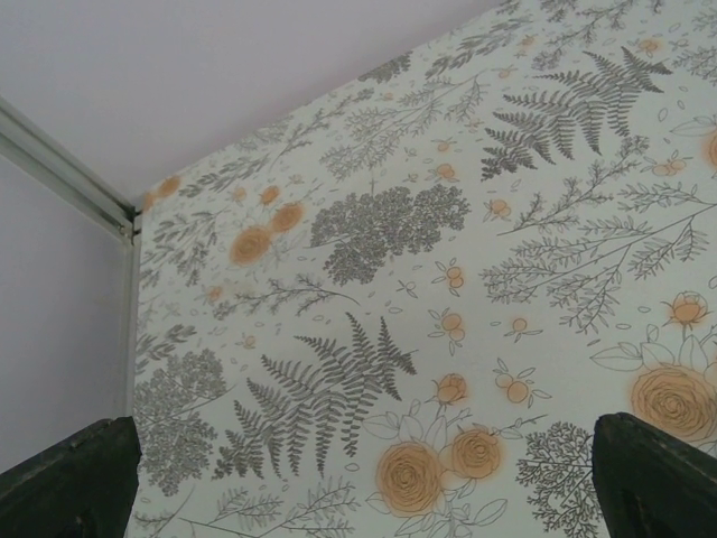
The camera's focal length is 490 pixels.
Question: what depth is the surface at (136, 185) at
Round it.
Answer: about 55 cm

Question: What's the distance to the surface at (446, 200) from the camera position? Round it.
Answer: about 37 cm

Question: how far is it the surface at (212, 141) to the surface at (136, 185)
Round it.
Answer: about 11 cm

